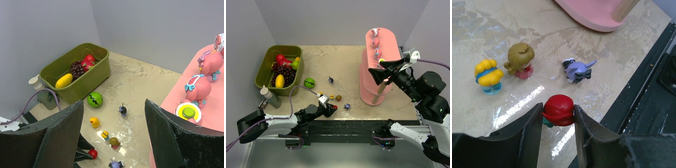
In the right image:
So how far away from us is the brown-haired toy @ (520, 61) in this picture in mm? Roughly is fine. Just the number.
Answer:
176
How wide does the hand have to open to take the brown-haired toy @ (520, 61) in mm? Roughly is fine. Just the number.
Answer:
31
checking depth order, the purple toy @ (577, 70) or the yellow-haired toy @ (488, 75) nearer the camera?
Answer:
yellow-haired toy
